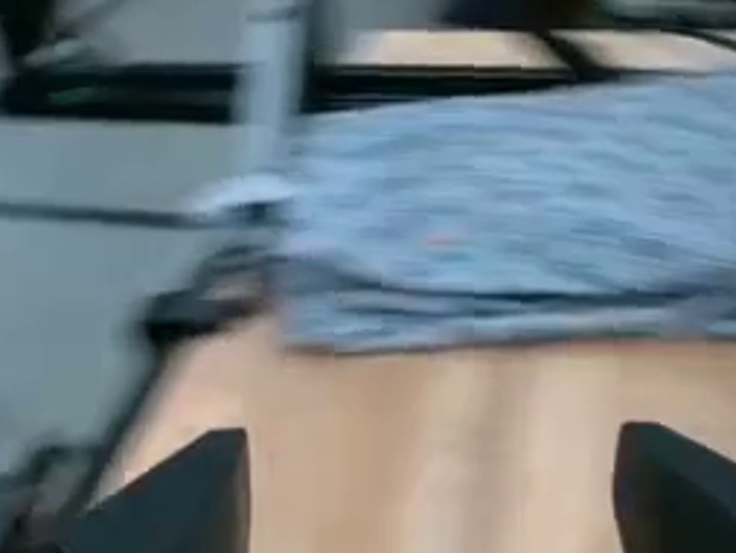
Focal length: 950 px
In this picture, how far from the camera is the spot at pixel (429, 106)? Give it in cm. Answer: 62.2 cm
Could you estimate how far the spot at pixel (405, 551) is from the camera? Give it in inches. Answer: 15.7 in
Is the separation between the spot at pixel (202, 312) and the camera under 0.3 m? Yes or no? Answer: no
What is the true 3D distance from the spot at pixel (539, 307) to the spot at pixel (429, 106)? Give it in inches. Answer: 7.1 in
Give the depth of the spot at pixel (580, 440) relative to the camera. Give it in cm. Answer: 44.1 cm
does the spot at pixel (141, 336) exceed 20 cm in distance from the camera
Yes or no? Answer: yes
